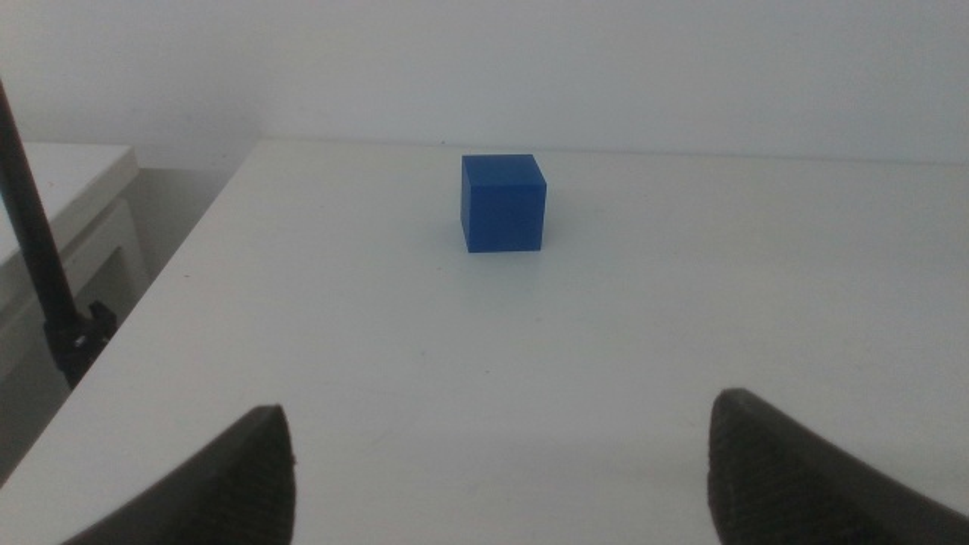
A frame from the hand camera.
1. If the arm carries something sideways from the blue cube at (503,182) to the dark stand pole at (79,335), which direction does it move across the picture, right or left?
Left
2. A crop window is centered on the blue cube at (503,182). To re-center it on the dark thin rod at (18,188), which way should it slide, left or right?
Left
